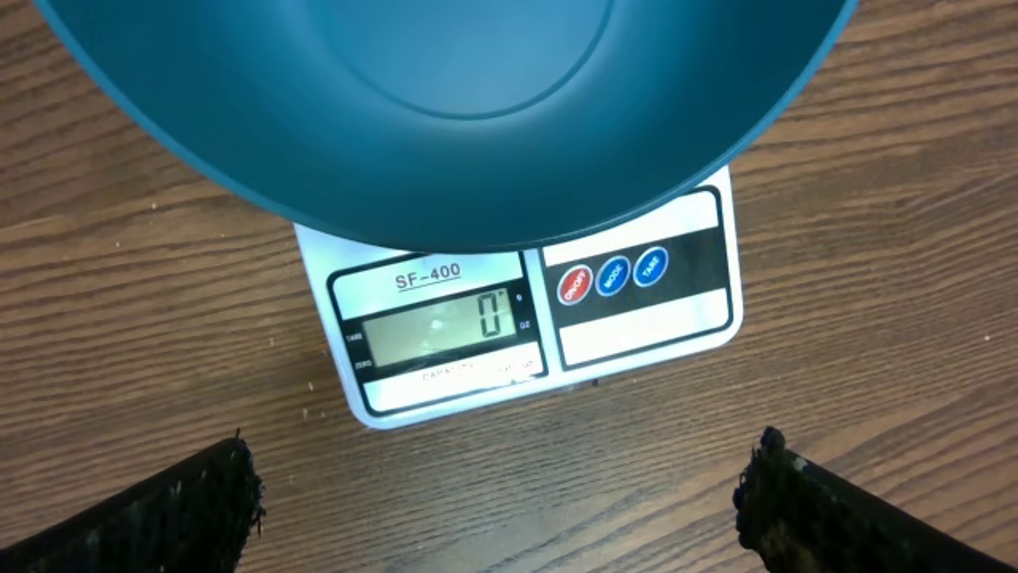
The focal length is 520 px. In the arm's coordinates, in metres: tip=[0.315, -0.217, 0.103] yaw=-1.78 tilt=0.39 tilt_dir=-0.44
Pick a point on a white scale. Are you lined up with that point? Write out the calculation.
White scale: pixel (465, 331)
Spot straight below the gripper: (484, 360)
Offset right in the image: about -0.007 m
Offset up in the image: about 0.011 m
Image right, in the arm's axes = (cos(yaw), sin(yaw)) = (cos(-1.78), sin(-1.78)) = (-0.208, -0.978)
Image up, in the arm's axes = (-sin(yaw), cos(yaw)) = (0.978, -0.208)
Move = offset right * image right + offset up * image up = -0.007 * (-0.208, -0.978) + 0.011 * (0.978, -0.208) = (0.012, 0.005) m
New position = tip + move = (0.315, -0.217) + (0.012, 0.005) = (0.327, -0.212) m
Length of the move = sqrt(0.012^2 + 0.005^2) = 0.013 m
Lined up (within 0.02 m)? 0.013 < 0.02, so yes
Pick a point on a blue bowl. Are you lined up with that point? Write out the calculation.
Blue bowl: pixel (457, 126)
Spot straight below the gripper: (484, 360)
Offset right in the image: about -0.010 m
Offset up in the image: about 0.081 m
Image right, in the arm's axes = (cos(yaw), sin(yaw)) = (cos(-1.78), sin(-1.78)) = (-0.208, -0.978)
Image up, in the arm's axes = (-sin(yaw), cos(yaw)) = (0.978, -0.208)
Move = offset right * image right + offset up * image up = -0.010 * (-0.208, -0.978) + 0.081 * (0.978, -0.208) = (0.081, -0.007) m
New position = tip + move = (0.315, -0.217) + (0.081, -0.007) = (0.396, -0.224) m
Length of the move = sqrt(0.081^2 + (-0.007)^2) = 0.081 m
Lined up (within 0.02 m)? 0.081 >= 0.02, so no
